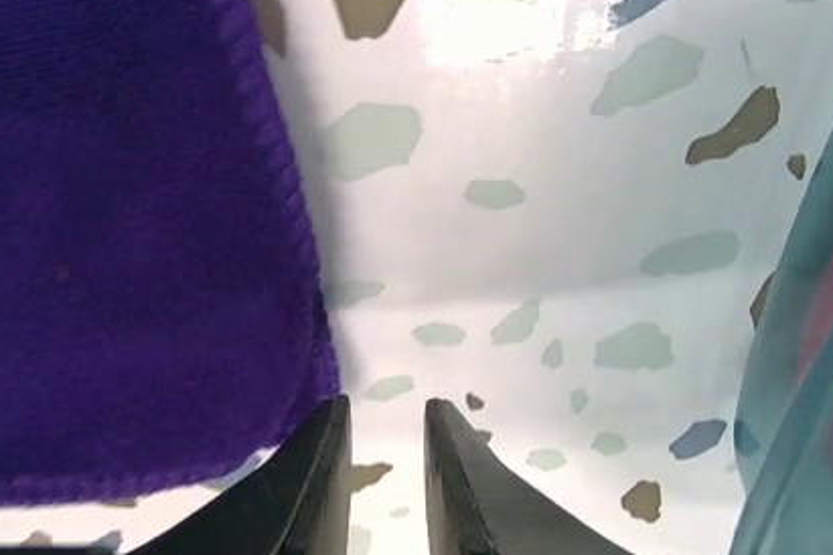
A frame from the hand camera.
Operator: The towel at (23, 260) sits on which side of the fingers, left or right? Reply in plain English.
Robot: For alignment with the towel at (23, 260), the direction of travel is left.
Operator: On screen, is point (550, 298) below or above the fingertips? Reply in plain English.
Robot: In the photo, point (550, 298) is above the fingertips.
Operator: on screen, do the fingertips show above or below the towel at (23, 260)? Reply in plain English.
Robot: In the camera image, the fingertips are below the towel at (23, 260).
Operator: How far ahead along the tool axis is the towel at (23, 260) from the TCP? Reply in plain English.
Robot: Looking down the gripper's axis, the fingertips are behind the towel at (23, 260) by 2.3 centimetres.
